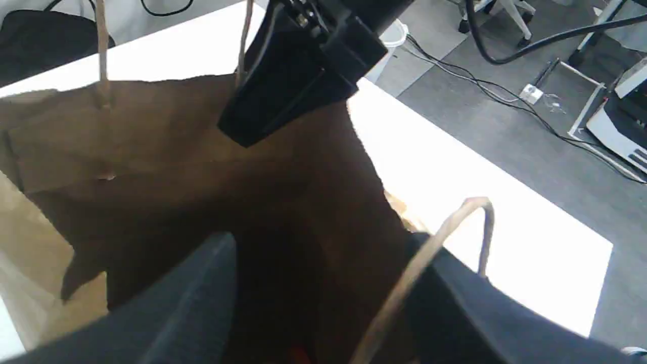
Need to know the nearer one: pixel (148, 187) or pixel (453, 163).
pixel (148, 187)
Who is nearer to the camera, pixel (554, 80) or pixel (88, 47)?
pixel (88, 47)
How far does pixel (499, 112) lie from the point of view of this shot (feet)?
8.0
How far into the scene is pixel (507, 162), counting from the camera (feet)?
7.0
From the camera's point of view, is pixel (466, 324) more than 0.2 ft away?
yes
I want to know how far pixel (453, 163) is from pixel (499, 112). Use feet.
6.3
